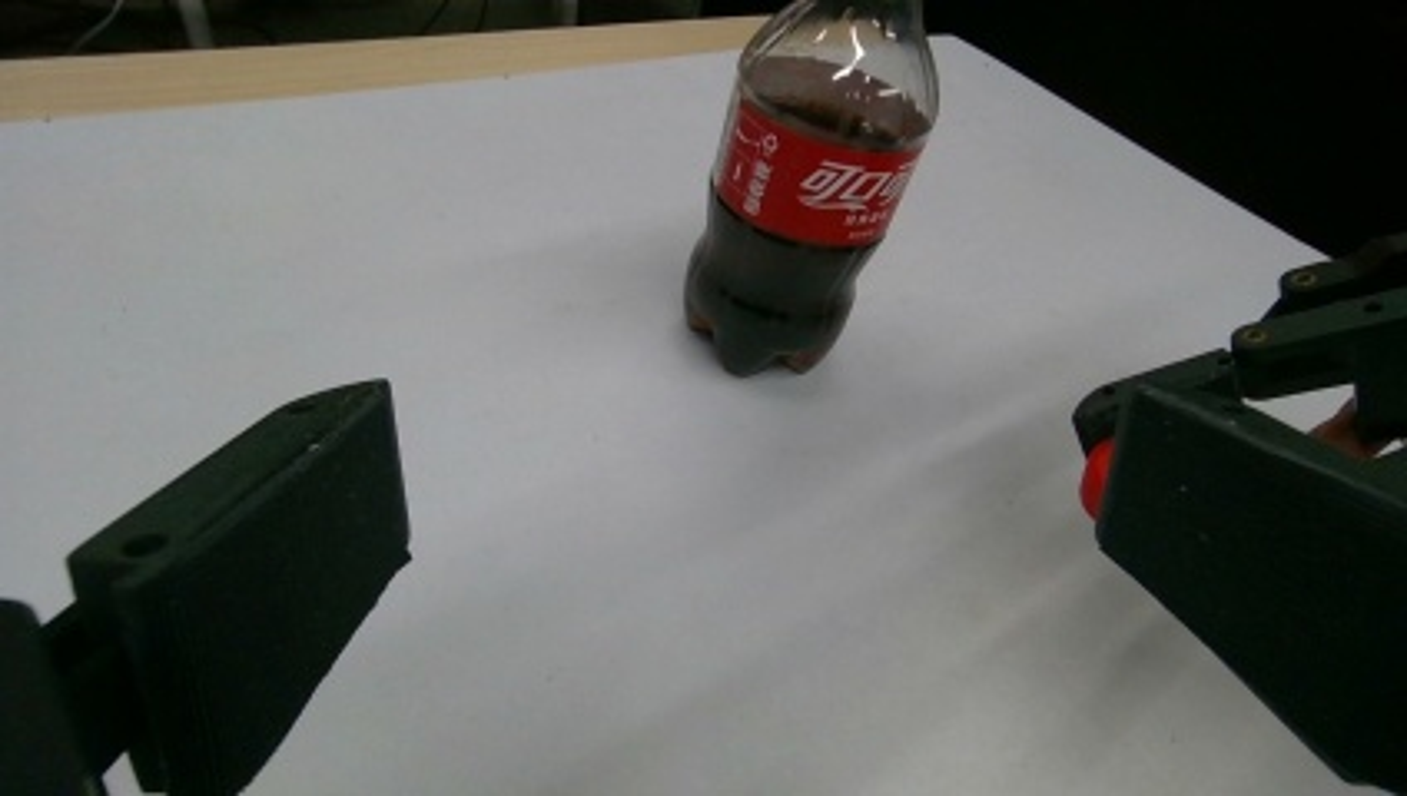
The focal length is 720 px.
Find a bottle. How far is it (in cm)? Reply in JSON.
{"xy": [834, 107], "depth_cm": 19.8}
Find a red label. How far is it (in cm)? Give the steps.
Location: (814, 190)
Edge pixels: (722, 157), (898, 204)
Span in the image = sqrt((898 - 722)^2 + (204 - 157)^2) = 182 px
Real span: about 5.6 cm
Depth = focal length * real span / span in the image = 720 * 5.6 / 182 = 22.2 cm
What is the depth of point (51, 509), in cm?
18.8
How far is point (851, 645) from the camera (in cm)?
20.8
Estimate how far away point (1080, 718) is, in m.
0.206
